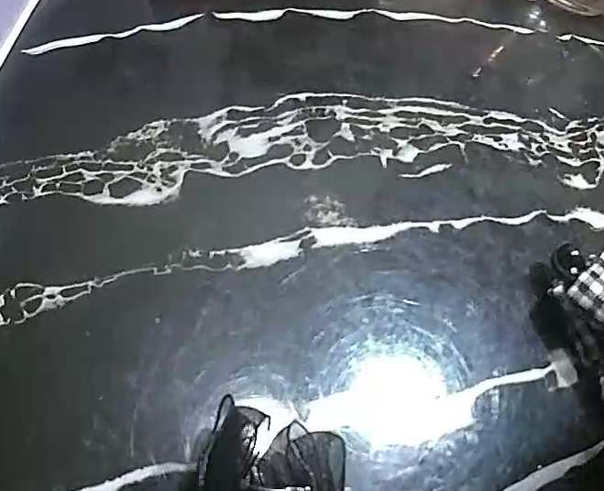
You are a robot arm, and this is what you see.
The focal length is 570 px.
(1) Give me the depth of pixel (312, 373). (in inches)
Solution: 5.8 inches
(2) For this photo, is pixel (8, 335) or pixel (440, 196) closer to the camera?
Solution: Pixel (8, 335)
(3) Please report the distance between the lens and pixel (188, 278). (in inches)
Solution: 6.0 inches
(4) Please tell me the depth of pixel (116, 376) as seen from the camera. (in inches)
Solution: 5.3 inches
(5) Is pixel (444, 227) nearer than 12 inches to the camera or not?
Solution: Yes
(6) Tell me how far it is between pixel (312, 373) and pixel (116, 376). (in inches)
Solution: 2.0 inches
